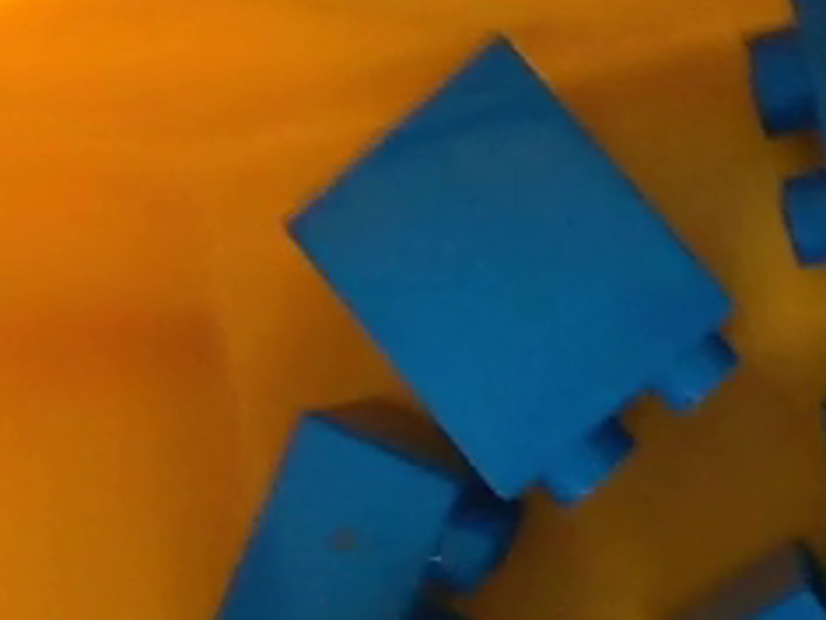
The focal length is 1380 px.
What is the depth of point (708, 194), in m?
0.170
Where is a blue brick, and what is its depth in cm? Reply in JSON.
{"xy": [491, 250], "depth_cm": 14.4}
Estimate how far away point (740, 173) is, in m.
0.169
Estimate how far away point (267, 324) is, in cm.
18.1
